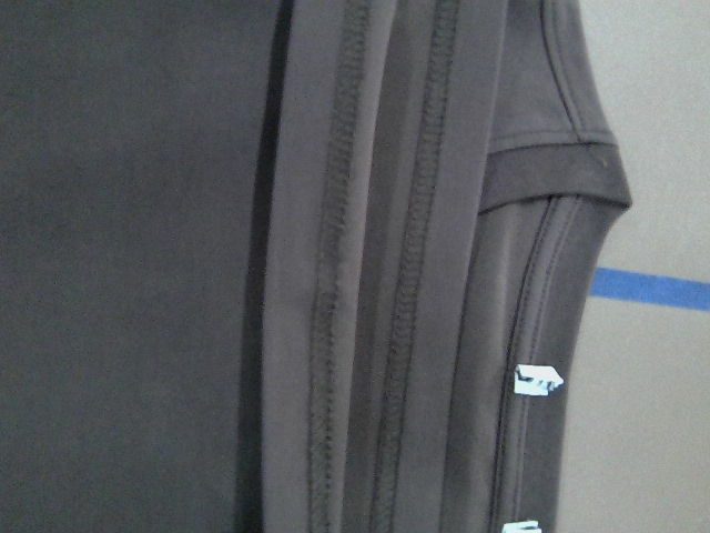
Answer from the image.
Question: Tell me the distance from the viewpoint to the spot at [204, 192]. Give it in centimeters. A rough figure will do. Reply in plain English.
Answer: 14 cm, roughly.

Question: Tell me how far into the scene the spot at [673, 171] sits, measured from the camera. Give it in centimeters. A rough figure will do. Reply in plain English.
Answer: 18 cm from the camera.

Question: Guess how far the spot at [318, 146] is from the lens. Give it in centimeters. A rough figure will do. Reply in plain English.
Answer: 14 cm or so.

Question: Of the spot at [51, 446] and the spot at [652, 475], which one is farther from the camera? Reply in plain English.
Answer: The spot at [652, 475] is more distant.

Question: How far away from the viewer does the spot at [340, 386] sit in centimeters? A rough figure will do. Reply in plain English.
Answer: The spot at [340, 386] sits about 15 cm away.

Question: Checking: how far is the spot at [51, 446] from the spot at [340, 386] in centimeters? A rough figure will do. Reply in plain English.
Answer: Close to 8 cm.

